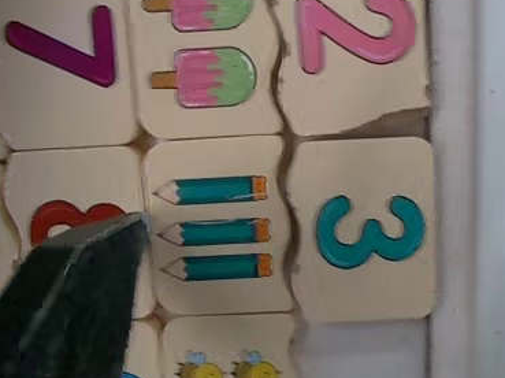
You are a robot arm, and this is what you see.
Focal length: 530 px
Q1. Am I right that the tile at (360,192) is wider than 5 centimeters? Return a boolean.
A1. False

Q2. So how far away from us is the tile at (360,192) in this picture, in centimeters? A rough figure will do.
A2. 10 centimeters.

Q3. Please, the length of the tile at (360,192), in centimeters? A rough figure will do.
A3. It comes to about 4 centimeters.

